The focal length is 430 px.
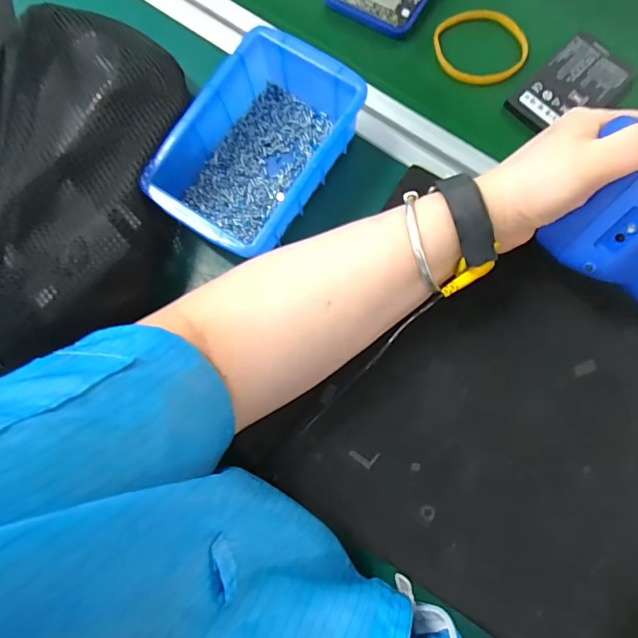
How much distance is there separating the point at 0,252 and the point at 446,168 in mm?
317

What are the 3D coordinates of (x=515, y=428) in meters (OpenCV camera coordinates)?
(0.138, 0.077, 0.299)

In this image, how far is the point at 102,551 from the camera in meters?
0.133

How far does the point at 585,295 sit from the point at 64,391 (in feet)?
1.047

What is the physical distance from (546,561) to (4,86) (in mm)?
475

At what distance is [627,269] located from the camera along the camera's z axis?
25.2cm

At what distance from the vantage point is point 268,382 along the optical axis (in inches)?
10.21

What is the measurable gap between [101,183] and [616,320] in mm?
365

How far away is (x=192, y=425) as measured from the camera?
0.205 metres

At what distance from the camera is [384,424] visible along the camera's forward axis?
298 mm

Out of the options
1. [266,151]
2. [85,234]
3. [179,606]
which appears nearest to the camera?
[179,606]

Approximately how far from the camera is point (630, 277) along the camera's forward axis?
0.839 feet

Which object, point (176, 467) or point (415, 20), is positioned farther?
point (415, 20)

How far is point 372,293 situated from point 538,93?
0.749ft

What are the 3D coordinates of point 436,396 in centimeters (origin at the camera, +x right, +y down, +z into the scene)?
(8.3, 5.5, 30.2)

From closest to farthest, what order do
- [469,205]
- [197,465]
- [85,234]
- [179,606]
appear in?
[179,606]
[197,465]
[469,205]
[85,234]

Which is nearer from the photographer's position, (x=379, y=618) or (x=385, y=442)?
(x=379, y=618)

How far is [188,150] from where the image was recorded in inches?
12.24

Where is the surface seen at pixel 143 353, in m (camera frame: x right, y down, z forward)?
(-0.085, 0.017, 0.207)

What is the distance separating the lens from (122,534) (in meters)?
0.140

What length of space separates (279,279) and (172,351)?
0.231 ft

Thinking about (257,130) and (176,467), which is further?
(257,130)

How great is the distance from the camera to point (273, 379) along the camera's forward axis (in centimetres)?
26.0
